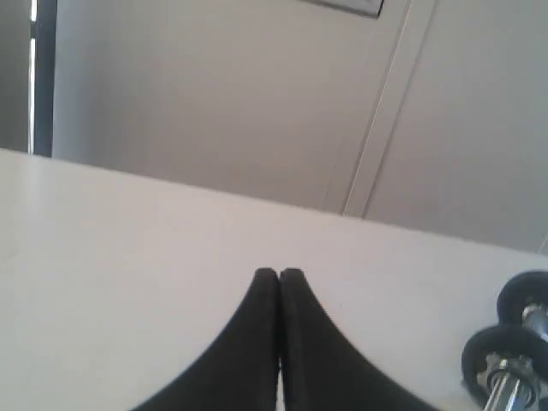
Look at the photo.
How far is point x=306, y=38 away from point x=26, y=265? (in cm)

Around 80.0cm, point to point.

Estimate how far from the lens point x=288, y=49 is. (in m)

It's roughly 1.030m from the lens.

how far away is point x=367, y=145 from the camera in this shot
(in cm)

Depth: 110.1cm.

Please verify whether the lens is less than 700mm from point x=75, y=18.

No.

